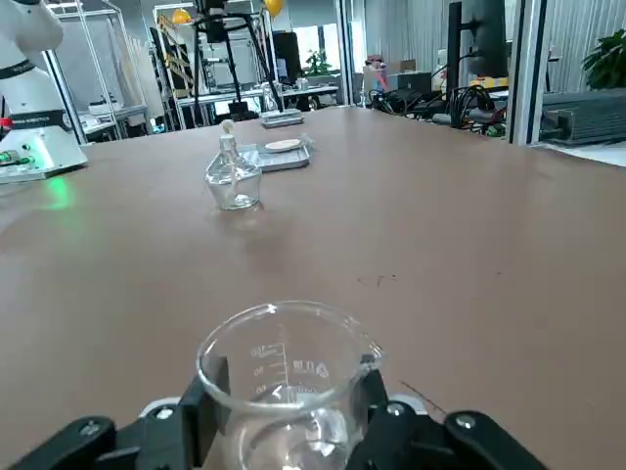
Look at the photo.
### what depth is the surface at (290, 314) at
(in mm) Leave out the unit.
185

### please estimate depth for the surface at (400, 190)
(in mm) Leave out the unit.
517

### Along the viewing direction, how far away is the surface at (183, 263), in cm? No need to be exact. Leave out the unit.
38

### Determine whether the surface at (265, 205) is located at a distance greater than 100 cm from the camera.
No

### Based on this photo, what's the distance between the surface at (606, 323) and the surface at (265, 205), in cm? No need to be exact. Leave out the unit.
40

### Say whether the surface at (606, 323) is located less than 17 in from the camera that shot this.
Yes

